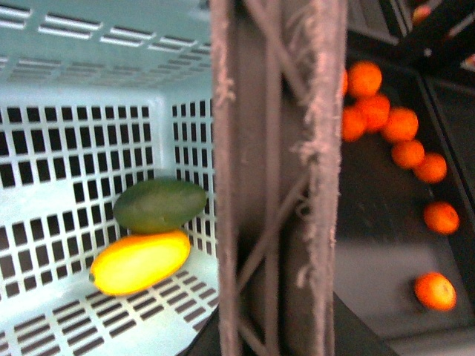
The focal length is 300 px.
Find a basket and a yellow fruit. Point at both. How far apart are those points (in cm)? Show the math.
Basket: pixel (102, 105), depth ~ 30.3 cm
Yellow fruit: pixel (137, 261), depth ~ 28.5 cm
Offset across the image ~ 16.1 cm
Depth offset = 30.3 - 28.5 = 1.8 cm
Straight-line distance = sqrt(offset across the image**2 + depth offset**2) = sqrt(16.1**2 + 1.8**2) = 16.2 cm
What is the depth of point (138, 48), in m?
0.188
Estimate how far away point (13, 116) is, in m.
0.257
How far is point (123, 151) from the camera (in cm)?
32.2
